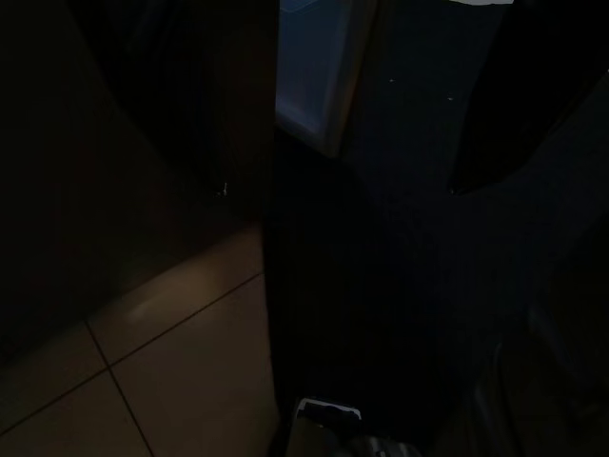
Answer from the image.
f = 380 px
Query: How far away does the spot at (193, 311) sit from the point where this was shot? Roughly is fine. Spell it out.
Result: twenty-eight inches
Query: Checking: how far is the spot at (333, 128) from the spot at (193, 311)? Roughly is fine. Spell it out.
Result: twenty-one inches
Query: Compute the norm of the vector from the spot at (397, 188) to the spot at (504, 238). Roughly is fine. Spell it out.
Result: eleven inches
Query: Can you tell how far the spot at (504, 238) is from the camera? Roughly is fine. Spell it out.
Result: thirty-six inches
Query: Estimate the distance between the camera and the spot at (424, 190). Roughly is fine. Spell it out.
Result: thirty-seven inches
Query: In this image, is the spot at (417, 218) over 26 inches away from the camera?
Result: yep
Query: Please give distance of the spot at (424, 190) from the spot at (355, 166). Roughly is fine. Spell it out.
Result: seven inches
